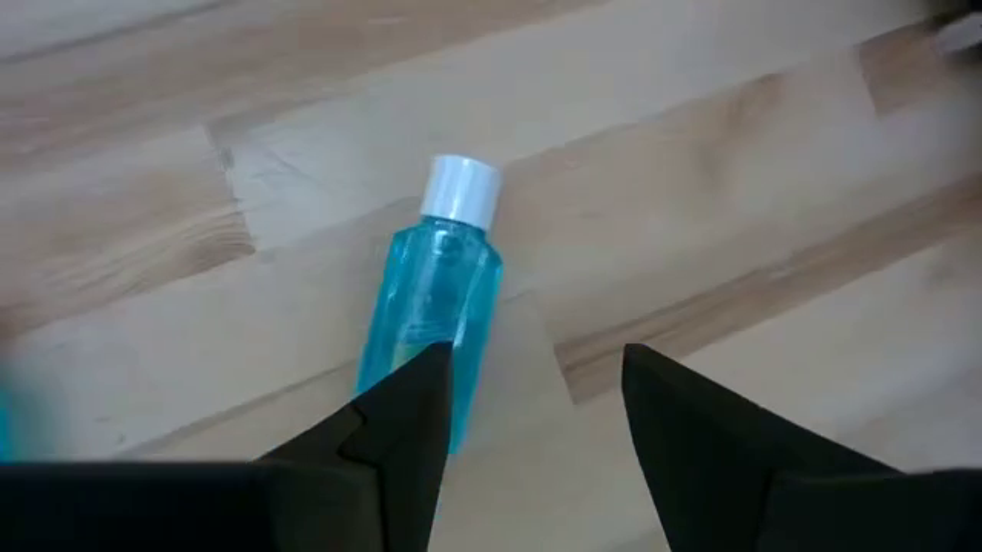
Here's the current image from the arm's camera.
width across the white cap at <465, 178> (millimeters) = 20
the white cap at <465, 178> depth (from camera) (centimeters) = 14.7
